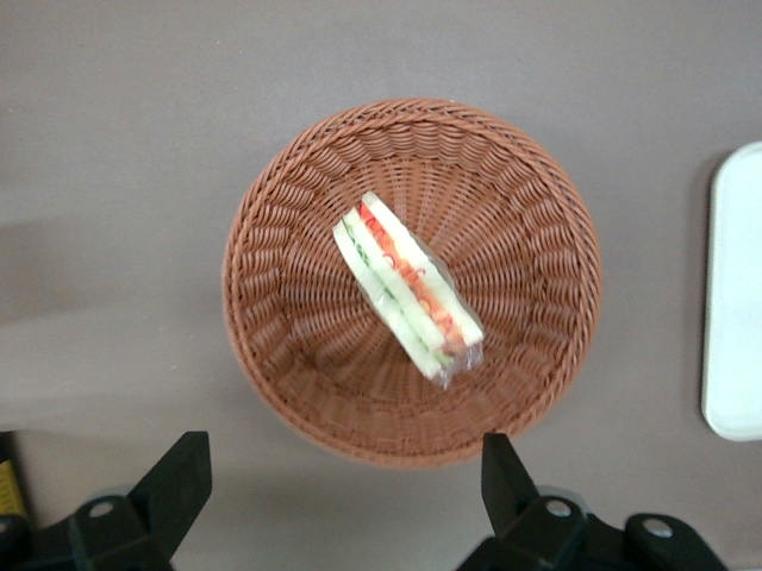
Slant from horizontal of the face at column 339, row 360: 4 deg
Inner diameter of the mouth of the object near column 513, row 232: 10.8 inches
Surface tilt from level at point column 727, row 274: 1 deg
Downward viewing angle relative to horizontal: 78 deg
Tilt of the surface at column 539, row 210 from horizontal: 65 deg
